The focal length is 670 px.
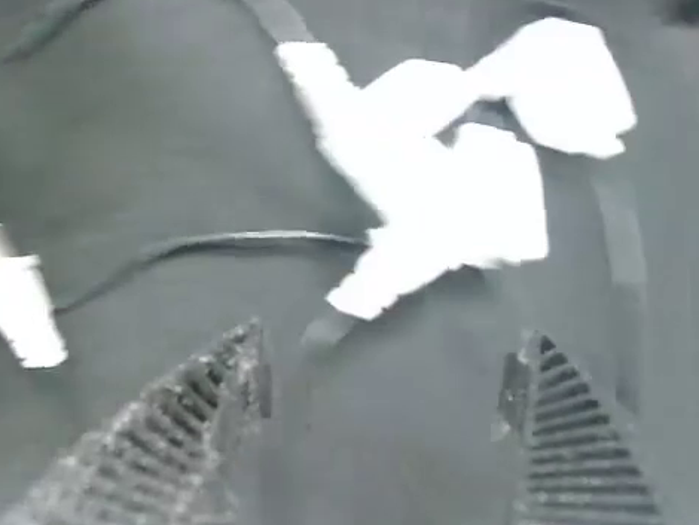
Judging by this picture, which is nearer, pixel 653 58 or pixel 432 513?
pixel 432 513

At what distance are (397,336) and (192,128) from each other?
11.9 cm

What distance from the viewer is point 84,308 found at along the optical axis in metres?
0.25

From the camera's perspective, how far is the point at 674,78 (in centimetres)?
33.4

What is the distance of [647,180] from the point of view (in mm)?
325

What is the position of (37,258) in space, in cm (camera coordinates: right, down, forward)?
(-11.4, -0.2, 24.3)

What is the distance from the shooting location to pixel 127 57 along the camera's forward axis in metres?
0.26

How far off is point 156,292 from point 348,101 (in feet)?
0.34

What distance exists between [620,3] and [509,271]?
14.5cm

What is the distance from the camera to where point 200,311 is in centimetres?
25.9

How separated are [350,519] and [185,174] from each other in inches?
5.93

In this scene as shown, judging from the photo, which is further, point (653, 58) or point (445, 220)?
point (653, 58)

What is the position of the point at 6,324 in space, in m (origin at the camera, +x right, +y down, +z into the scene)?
(-0.123, 0.022, 0.238)

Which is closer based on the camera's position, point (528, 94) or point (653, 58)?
point (528, 94)

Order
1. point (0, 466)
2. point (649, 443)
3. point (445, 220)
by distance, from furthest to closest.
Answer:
point (649, 443) > point (445, 220) > point (0, 466)

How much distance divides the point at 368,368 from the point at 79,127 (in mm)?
147

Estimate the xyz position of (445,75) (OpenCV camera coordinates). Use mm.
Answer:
(39, -77, 276)

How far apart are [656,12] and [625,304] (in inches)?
5.68

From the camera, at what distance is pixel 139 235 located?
254 mm

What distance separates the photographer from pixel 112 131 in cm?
25.4

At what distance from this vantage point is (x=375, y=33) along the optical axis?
11.43 inches

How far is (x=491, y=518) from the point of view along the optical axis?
28.8cm

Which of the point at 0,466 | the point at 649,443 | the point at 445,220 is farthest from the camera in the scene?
the point at 649,443
